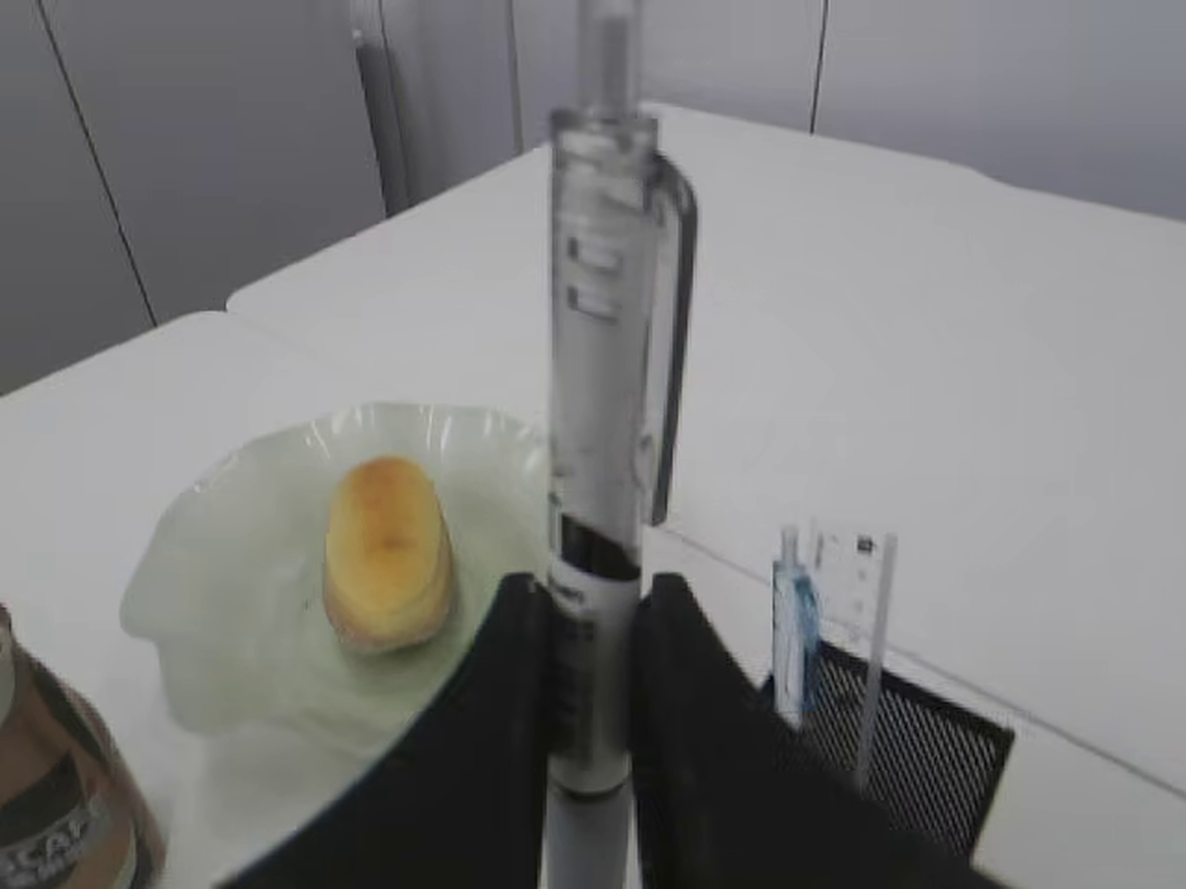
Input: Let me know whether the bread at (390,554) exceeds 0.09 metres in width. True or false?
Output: false
